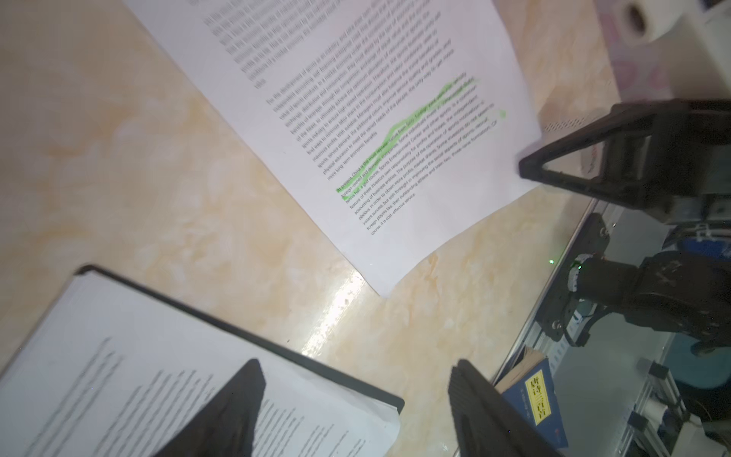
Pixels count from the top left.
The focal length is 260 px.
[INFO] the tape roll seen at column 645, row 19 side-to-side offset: Right by 189 mm.
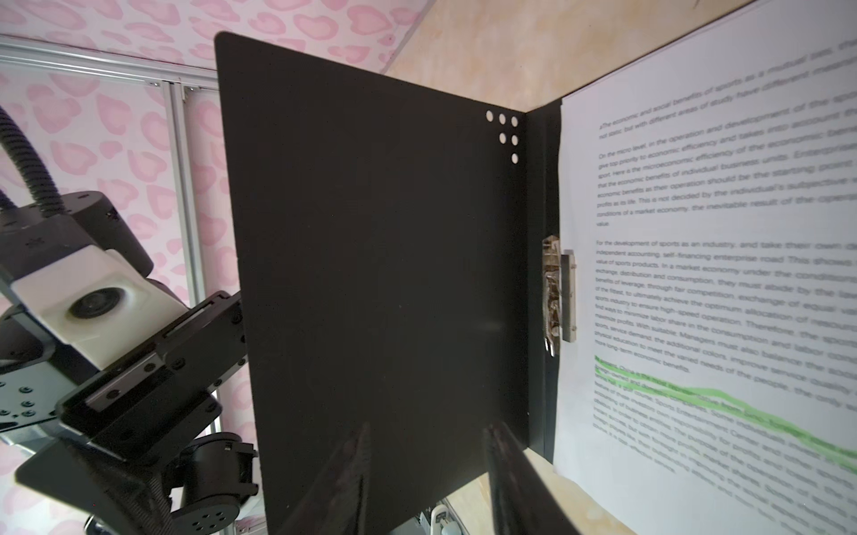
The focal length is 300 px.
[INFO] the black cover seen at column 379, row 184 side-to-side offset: Left by 27 mm.
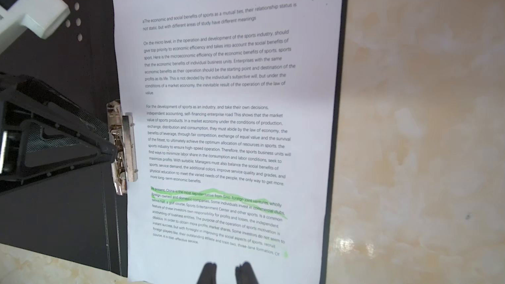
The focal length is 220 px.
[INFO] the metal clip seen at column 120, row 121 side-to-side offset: Left by 113 mm.
